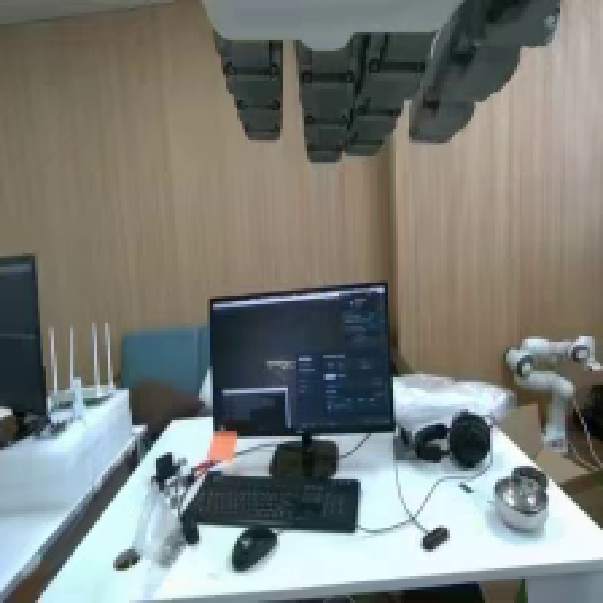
[request] Which item needs a wide doorway for the arm to carry it through, the metal bowl at pixel (x=523, y=504) or the monitor?
[reply] the monitor
[request] To photograph it on a seamless paper sweep, which of the monitor or the metal bowl at pixel (x=523, y=504) would need the shorter sheet?
[reply] the metal bowl
